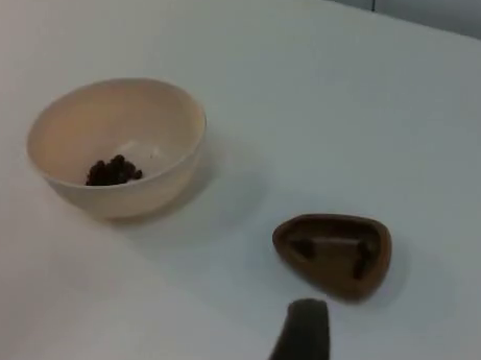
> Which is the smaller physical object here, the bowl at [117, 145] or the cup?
cup
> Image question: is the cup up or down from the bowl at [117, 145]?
down
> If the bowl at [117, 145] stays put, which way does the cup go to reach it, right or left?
left
